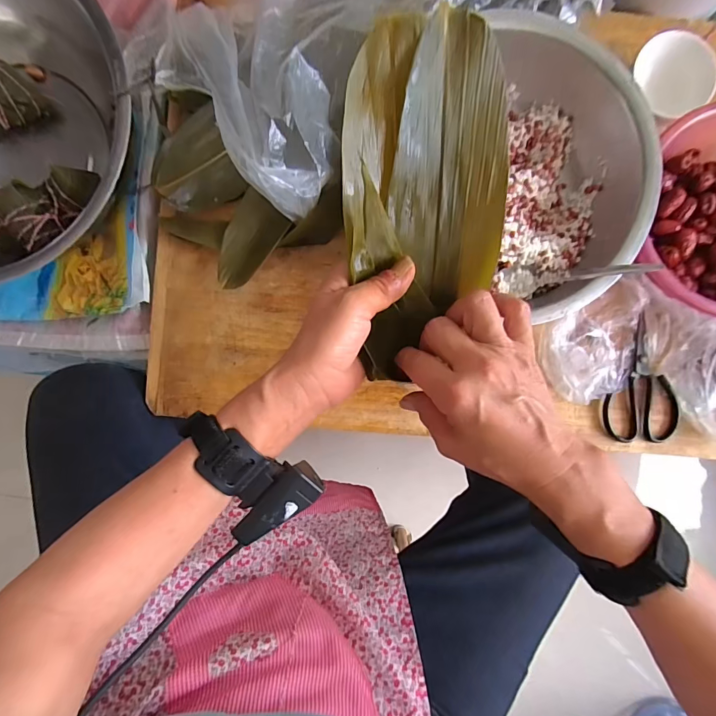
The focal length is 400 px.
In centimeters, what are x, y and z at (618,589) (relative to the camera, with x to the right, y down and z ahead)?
(16.0, 14.4, 24.4)

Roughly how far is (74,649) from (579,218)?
617 mm

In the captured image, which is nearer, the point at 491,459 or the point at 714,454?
the point at 491,459

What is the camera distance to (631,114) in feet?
1.514

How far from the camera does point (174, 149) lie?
0.466 m

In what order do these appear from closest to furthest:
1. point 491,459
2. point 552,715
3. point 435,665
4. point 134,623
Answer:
point 491,459 < point 134,623 < point 435,665 < point 552,715

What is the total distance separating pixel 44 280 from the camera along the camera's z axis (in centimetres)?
52.3

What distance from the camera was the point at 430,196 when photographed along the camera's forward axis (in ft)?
0.964

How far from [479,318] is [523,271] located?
23.8 cm

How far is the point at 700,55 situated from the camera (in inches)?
20.04

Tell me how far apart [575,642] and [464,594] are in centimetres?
88.7

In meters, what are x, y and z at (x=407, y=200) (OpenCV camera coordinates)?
(0.033, -0.106, 0.290)

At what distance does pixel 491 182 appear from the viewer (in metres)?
0.289

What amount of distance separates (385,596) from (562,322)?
361 millimetres

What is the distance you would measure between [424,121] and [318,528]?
0.429 m

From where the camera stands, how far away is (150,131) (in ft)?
1.710

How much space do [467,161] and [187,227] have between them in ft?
1.153

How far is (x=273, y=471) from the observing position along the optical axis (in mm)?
279

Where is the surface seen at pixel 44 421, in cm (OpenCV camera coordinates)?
(-34.5, 7.1, 41.7)

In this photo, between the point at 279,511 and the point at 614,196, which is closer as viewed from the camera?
the point at 279,511

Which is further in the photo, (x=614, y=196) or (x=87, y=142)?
(x=87, y=142)

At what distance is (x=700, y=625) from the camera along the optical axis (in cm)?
22.7

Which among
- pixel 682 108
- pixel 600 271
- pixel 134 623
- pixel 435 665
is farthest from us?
pixel 682 108
